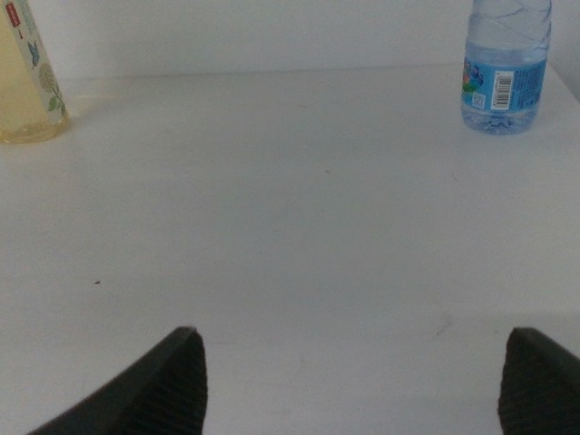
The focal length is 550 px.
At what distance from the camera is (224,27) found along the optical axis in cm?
60.3

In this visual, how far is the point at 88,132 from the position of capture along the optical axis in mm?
534

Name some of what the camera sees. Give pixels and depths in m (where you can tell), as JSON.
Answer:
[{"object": "yellow bottle", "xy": [6, 65], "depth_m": 0.482}, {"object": "water bottle", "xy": [506, 65]}]

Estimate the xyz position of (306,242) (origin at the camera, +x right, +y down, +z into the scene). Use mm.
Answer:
(11, 17, 366)

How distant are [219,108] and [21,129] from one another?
0.590 feet

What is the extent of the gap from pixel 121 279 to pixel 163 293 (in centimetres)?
3.3

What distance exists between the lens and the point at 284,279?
1.110 ft

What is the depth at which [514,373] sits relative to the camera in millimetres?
108

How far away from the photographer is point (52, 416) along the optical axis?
0.273 meters

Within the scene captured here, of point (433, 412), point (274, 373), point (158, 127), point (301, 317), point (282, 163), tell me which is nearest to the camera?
point (433, 412)

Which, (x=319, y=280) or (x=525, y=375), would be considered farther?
(x=319, y=280)

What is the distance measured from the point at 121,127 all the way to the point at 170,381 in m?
0.476

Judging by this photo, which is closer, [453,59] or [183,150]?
[183,150]

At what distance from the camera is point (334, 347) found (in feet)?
0.953

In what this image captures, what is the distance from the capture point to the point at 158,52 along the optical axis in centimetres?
62.7

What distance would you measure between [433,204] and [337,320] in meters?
0.130

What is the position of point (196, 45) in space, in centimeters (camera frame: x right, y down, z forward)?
(-10.4, -19.1, 61.7)

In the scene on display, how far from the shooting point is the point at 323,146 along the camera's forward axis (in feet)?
1.541
